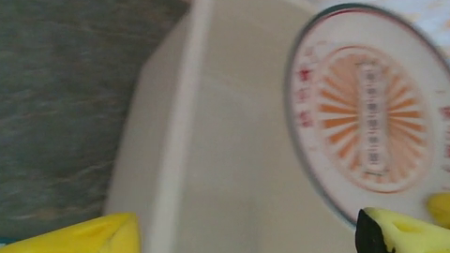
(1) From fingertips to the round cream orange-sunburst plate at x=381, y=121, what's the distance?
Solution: 8.2 inches, roughly.
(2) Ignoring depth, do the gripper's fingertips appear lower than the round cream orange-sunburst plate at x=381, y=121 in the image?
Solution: Yes.
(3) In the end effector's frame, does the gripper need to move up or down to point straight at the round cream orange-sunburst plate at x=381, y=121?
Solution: Go down.
